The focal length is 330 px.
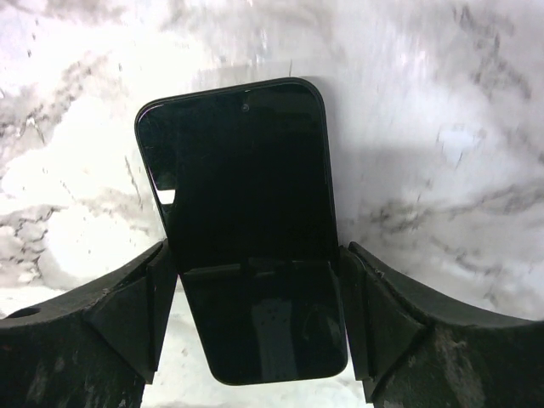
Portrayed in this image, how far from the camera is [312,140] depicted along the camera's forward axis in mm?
124

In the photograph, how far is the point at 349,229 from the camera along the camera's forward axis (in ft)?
0.48

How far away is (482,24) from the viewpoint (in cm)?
11.2

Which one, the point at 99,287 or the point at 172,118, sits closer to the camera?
the point at 99,287

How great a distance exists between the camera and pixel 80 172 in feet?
0.53

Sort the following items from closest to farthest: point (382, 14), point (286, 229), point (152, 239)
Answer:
point (382, 14) → point (286, 229) → point (152, 239)

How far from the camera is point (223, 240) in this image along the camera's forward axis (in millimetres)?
142

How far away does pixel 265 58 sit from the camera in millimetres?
128

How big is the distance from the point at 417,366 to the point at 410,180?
8.3 cm

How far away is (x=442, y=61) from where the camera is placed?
0.12m

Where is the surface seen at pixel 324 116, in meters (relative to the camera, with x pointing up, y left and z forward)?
(0.033, -0.018, 0.122)

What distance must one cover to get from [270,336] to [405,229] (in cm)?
8.0

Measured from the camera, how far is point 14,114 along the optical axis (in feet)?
0.51

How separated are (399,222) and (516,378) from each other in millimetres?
99

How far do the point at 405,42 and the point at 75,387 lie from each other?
0.14 meters

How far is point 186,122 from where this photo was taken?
122mm

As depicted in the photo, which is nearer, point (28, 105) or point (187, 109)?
point (187, 109)

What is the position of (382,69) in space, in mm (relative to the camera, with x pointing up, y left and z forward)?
(51, -40, 122)

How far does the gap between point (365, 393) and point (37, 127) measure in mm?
180

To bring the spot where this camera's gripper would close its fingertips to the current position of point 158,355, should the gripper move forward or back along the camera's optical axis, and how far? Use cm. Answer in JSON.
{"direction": "back", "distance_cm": 2.9}

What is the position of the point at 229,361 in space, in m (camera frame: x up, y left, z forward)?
(-0.078, 0.023, 0.166)

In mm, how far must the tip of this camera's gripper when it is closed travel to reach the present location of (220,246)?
19

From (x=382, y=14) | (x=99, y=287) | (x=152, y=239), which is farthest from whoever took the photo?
(x=152, y=239)

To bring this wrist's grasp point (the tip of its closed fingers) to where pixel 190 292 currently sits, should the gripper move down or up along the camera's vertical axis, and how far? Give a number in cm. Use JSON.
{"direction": "down", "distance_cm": 2.0}

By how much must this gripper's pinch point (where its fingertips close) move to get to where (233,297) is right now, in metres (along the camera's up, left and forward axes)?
(-0.022, 0.013, 0.003)

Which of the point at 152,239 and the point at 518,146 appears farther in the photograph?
the point at 152,239

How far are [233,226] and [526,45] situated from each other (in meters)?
0.12
